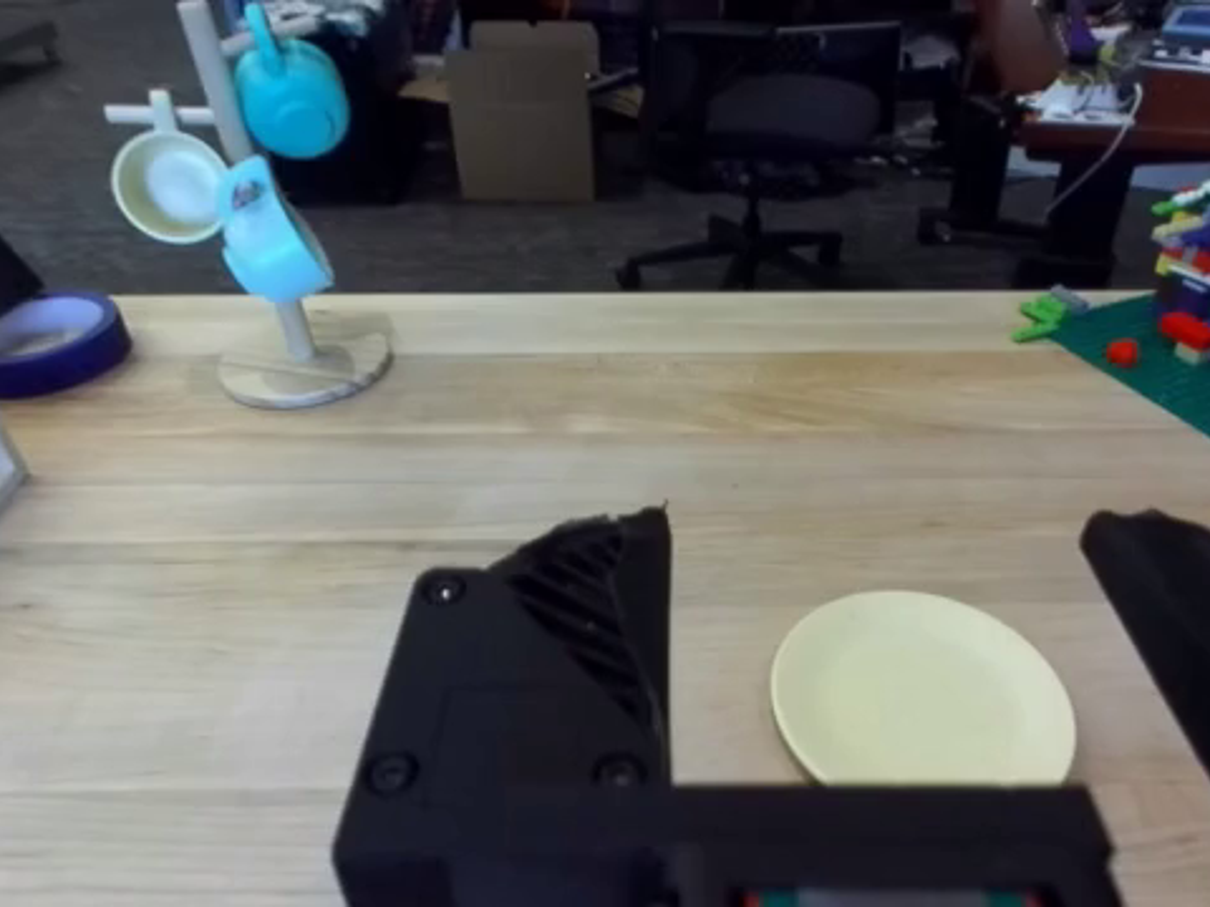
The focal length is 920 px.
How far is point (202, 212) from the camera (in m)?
0.502
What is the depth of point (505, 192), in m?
3.166
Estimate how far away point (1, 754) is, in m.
0.347
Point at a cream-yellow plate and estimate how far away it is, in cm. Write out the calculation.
Location: (921, 701)
Endpoints: (772, 686), (1064, 690)
Size in pixels = √((1064 − 772)² + (690 − 686)²) = 292 px
Real size ≈ 11.4 cm
Depth = focal length × real size ÷ size in pixels = 920 × 11.4 ÷ 292 = 35.9 cm
